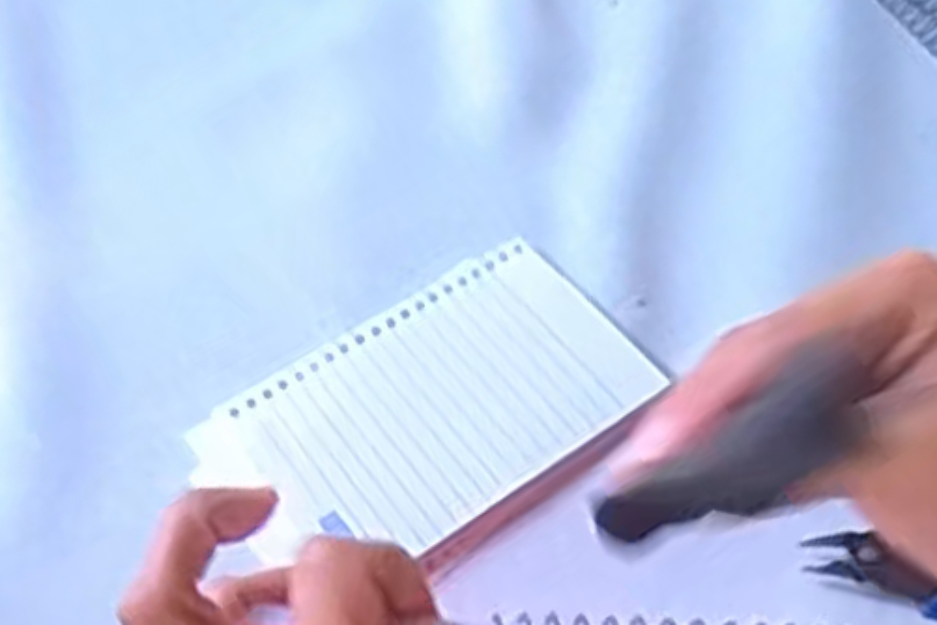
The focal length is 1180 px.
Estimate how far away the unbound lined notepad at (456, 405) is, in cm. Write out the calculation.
Edge pixels: (247, 543), (592, 300)
Real span ≈ 14.2 cm
Apparent span = sqrt((592 - 247)^2 + (543 - 300)^2) = 422 px
Distance from the camera = focal length * real span / apparent span = 1180 * 14.2 / 422 = 39.7 cm
